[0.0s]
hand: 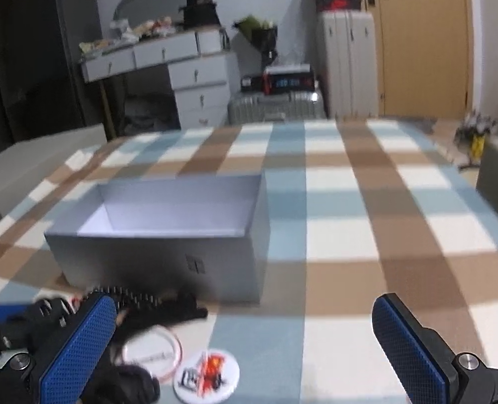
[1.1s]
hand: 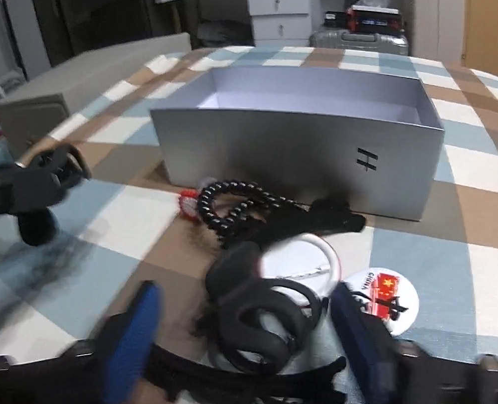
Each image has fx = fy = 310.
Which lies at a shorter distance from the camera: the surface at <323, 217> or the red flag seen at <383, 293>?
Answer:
red flag seen at <383, 293>
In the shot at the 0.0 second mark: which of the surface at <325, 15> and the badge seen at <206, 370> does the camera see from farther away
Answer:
surface at <325, 15>
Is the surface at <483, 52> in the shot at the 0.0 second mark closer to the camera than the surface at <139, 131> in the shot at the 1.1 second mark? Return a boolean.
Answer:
False
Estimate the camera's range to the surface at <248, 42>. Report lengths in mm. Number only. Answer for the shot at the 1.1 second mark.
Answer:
1766
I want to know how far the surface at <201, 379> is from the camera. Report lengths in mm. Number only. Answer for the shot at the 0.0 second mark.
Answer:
161
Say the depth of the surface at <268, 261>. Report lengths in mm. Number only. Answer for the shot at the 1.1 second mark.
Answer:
152
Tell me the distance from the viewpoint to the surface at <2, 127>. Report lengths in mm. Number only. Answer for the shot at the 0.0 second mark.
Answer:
1959
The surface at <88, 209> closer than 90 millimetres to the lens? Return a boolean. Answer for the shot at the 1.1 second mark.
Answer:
False
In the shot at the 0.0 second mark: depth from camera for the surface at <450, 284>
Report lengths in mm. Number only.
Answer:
199
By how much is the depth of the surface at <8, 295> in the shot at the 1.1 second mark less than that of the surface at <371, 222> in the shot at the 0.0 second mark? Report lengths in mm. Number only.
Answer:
130
